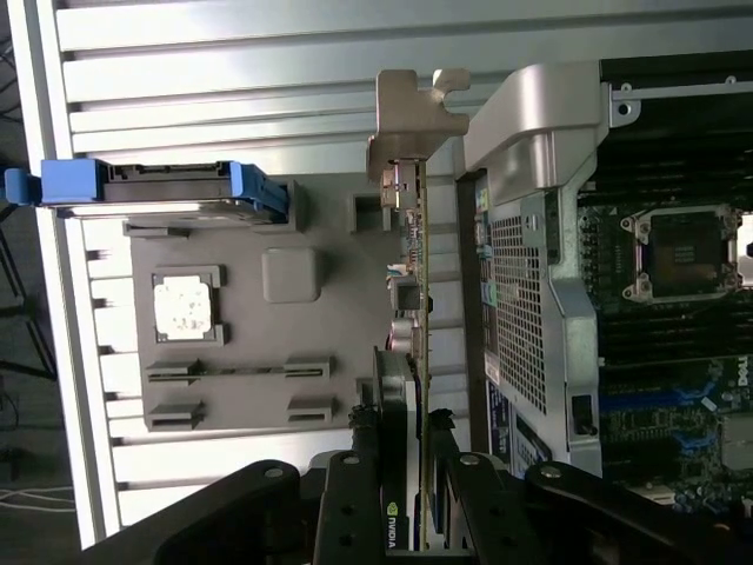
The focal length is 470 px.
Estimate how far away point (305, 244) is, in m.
0.38
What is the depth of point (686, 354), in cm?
37.3
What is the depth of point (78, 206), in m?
0.23
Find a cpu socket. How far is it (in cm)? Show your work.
Position in the image: (686, 246)
Endpoints: (635, 257), (736, 251)
Apparent size = sqrt((736 - 635)**2 + (257 - 251)**2) = 101 px
Actual size ~ 8.2 cm
Depth = focal length * actual size / apparent size = 470 * 8.2 / 101 = 38.2 cm
